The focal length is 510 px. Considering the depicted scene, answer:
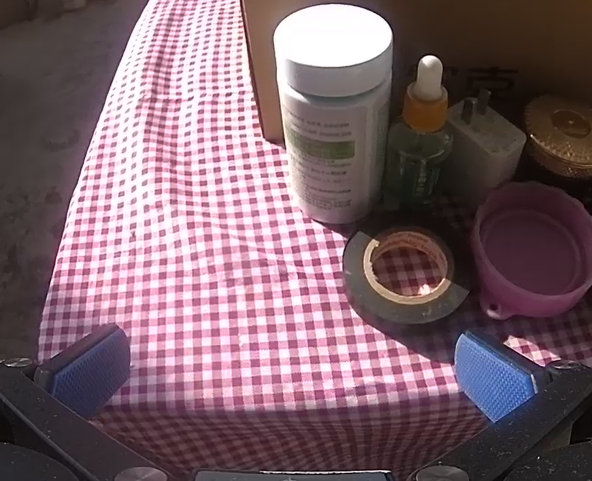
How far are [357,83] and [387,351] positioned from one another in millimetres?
118

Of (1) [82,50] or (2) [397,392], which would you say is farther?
(1) [82,50]

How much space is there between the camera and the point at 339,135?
0.709ft

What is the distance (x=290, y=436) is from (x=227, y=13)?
1.111ft

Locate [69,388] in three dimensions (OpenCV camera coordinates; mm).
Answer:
(-49, 33, 101)

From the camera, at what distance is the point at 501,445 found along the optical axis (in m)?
0.069

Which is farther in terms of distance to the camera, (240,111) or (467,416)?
(240,111)

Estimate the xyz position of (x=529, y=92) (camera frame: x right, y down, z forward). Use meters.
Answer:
(0.136, -0.085, 0.268)

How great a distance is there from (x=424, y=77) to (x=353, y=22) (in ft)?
0.125

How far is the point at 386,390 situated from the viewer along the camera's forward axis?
216 mm

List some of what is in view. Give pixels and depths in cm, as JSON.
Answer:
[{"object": "white-capped jar", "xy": [335, 111], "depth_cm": 20.5}, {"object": "purple lid", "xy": [536, 258], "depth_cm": 24.1}, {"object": "tablecloth", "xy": [189, 207], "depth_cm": 27.7}, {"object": "open cardboard box", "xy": [482, 57], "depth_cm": 25.0}, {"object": "white plug", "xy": [485, 142], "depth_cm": 23.6}, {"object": "dropper bottle", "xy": [420, 139], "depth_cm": 22.4}]

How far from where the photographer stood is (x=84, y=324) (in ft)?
0.795

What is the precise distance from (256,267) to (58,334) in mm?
109

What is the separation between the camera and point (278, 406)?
0.709ft

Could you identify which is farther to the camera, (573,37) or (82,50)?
(82,50)

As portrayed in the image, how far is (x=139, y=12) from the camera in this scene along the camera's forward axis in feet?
4.241

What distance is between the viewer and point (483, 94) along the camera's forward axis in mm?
236

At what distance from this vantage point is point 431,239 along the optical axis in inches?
9.62
